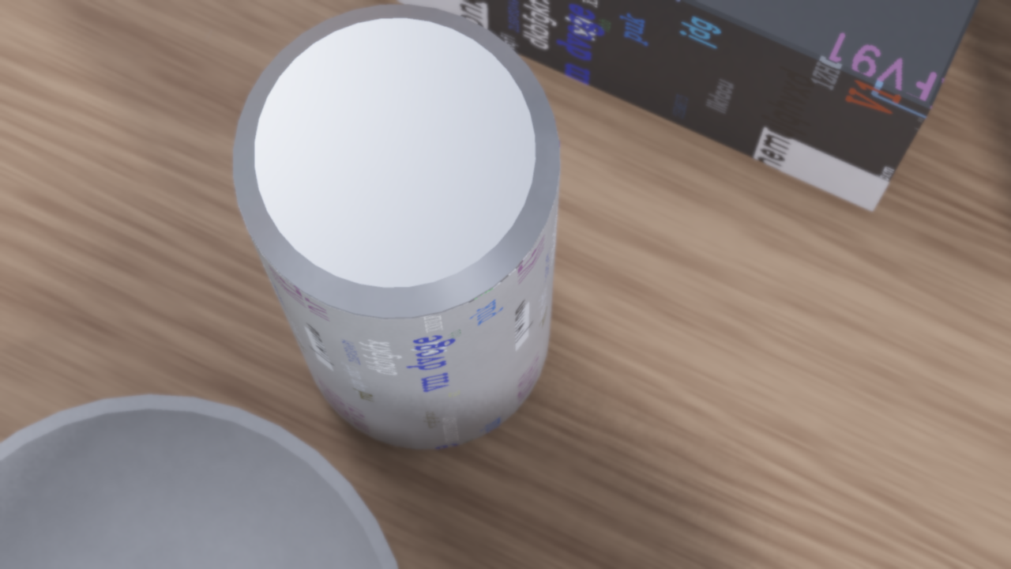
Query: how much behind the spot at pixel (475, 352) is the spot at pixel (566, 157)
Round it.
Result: 4 inches
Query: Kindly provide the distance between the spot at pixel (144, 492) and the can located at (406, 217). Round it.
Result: 6 inches
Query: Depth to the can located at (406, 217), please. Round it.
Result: 14 inches
